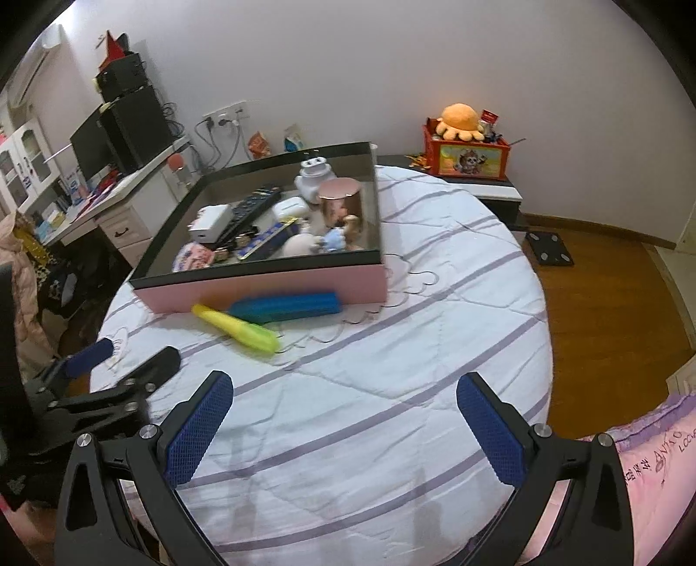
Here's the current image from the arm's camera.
Query: The surface at [275, 219] to the surface at [187, 354], how far?
Result: 0.204m
Query: Distance from the surface at [127, 247] to the surface at [488, 365]?
Result: 1.389m
Query: Depth order question: does the surface at [275, 219] come after the surface at [187, 354] going away from the camera?
Result: yes
